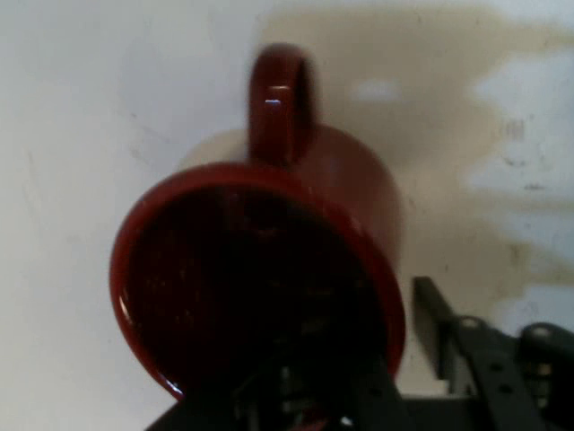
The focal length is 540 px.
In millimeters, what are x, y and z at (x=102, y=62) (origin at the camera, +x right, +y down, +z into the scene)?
(-84, -69, 248)

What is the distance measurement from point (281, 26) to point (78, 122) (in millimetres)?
110

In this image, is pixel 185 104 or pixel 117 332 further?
pixel 117 332

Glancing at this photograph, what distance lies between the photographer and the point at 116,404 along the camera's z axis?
0.334m

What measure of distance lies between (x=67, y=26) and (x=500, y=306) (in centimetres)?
23.2

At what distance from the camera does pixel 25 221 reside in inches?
11.51

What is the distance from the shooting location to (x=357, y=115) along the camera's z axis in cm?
22.9

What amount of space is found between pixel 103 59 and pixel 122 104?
0.021 m

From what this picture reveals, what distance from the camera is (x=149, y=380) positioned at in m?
0.319

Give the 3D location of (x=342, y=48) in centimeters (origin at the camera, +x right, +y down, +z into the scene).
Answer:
(2.2, -6.7, 22.0)

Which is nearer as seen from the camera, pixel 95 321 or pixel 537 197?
pixel 537 197

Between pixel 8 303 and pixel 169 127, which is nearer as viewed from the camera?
pixel 169 127

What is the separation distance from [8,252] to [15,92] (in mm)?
93

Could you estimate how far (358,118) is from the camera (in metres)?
0.230

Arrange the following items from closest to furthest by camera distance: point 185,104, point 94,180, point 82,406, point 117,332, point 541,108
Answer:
point 541,108 < point 185,104 < point 94,180 < point 117,332 < point 82,406

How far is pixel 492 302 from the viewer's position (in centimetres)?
24.9

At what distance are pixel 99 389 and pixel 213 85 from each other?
0.669 feet

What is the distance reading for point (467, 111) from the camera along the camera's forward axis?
21.9 centimetres

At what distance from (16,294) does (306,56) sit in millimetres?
224

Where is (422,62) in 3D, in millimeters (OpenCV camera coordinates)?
(53, -60, 215)

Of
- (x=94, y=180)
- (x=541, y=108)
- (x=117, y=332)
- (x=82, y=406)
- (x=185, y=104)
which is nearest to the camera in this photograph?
(x=541, y=108)

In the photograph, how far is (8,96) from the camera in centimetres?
26.5

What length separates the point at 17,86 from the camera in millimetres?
262
